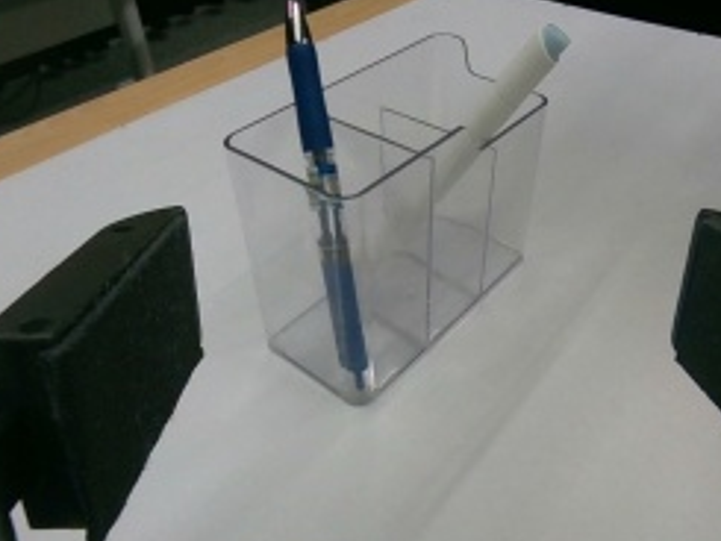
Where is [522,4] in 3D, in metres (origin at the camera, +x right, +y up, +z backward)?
(0.154, 0.254, -0.601)

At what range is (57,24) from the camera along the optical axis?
169.6 centimetres

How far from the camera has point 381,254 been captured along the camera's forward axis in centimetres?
21.8

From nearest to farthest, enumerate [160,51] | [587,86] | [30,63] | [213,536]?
1. [213,536]
2. [587,86]
3. [30,63]
4. [160,51]

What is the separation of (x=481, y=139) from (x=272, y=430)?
139 millimetres

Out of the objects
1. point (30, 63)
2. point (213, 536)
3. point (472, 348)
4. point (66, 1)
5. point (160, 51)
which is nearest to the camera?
point (213, 536)

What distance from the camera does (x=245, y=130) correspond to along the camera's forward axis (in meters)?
0.230

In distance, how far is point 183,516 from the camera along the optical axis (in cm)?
22.8

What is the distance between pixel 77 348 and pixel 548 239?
293 millimetres

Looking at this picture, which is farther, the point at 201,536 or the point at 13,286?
the point at 13,286

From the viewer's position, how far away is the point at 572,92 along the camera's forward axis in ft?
1.508

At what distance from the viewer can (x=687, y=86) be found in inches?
18.01

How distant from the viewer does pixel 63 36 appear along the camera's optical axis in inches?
68.05

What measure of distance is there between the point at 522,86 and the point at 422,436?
136mm

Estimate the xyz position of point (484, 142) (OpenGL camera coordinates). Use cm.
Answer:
(4.7, 4.8, -23.9)

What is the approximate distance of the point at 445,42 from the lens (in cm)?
28.8

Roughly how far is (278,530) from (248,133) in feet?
0.460

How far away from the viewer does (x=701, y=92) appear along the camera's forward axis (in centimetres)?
44.8

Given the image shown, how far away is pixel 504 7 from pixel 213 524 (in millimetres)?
534

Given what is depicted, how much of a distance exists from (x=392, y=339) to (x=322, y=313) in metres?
0.033

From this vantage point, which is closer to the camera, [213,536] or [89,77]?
[213,536]

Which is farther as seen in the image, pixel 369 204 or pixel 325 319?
pixel 325 319

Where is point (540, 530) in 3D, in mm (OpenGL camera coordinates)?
(62, -89, -215)
